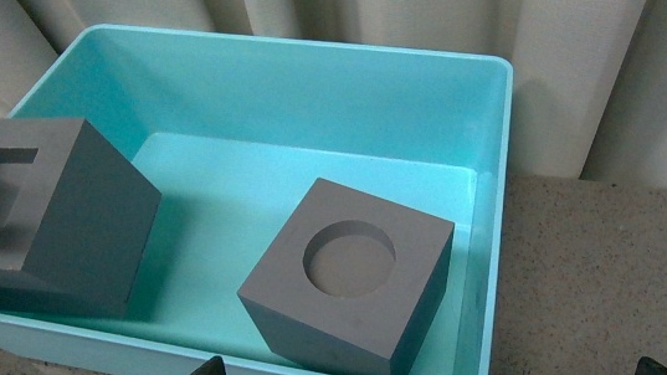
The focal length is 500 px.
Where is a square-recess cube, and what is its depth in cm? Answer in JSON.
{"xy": [68, 209], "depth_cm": 27.0}
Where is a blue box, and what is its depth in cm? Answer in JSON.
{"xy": [231, 122], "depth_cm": 41.7}
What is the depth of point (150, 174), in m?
0.417
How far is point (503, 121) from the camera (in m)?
0.292
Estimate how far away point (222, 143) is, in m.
0.433
